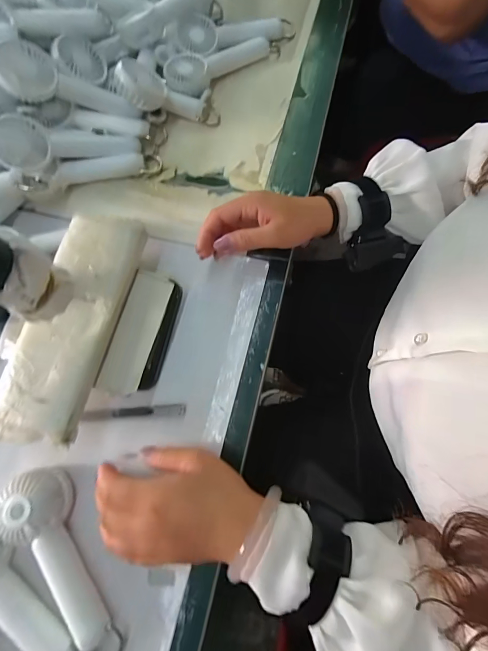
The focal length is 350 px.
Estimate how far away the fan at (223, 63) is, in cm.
46.2
